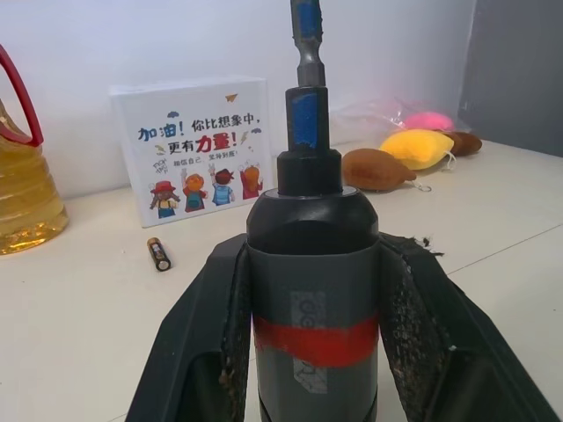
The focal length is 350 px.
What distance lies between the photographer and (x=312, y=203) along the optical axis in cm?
8.1

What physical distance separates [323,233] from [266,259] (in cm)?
1.5

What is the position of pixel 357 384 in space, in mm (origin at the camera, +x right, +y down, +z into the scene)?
(19, 44, 87)

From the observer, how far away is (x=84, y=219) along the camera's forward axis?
1.421ft

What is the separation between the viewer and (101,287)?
1.001 feet

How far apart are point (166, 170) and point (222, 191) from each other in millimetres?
71

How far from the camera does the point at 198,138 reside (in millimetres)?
387

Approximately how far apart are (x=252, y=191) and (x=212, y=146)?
0.079 meters

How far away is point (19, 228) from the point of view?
36.7cm

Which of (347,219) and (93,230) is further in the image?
(93,230)

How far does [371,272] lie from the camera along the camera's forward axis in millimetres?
84

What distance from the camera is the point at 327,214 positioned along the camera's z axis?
0.080 metres

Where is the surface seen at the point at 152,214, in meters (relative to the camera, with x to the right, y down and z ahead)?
(-0.149, 0.001, 0.399)

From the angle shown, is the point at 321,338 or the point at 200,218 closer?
the point at 321,338

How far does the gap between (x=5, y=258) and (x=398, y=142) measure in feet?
1.671

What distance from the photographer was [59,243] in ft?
1.258

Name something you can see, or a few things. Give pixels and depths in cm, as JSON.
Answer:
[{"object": "electric screwdriver", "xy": [311, 290], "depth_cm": 8.0}, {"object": "little battery", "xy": [157, 252], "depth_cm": 32.8}]

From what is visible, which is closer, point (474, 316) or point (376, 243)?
point (474, 316)
